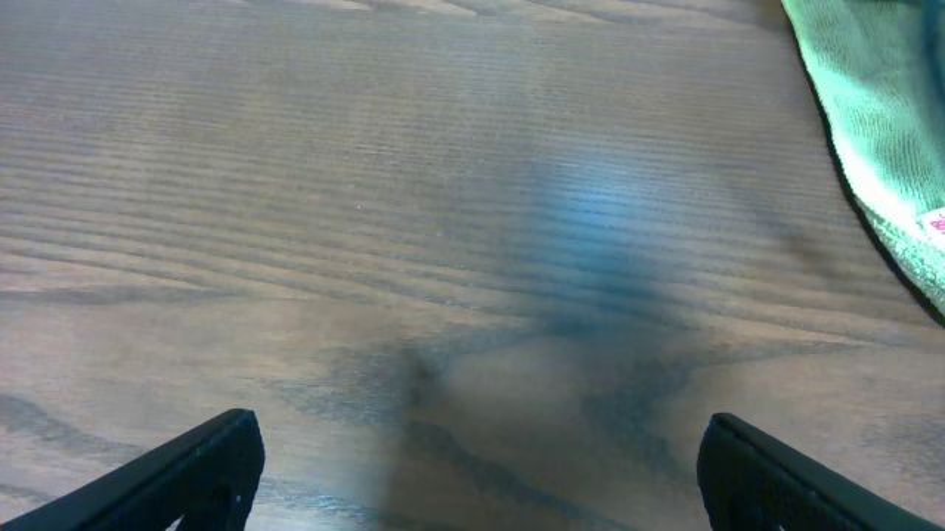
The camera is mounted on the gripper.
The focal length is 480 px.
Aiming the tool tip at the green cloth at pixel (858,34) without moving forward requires 20.7 cm right and 7.2 cm up.
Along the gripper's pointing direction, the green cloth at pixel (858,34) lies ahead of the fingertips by 21.6 cm.
